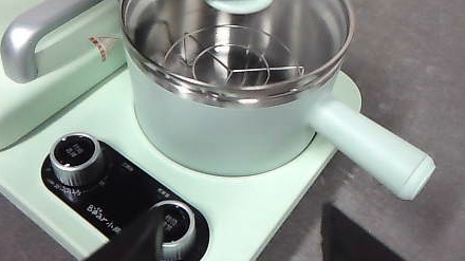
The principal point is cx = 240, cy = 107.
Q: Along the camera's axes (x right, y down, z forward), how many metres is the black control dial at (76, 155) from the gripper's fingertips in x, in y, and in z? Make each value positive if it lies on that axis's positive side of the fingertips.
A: -0.111, 0.003, 0.196
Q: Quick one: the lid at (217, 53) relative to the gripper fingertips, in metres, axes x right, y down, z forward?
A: -0.020, -0.072, 0.248
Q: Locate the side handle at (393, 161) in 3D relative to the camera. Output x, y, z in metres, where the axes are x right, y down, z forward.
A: 0.093, 0.033, 0.290
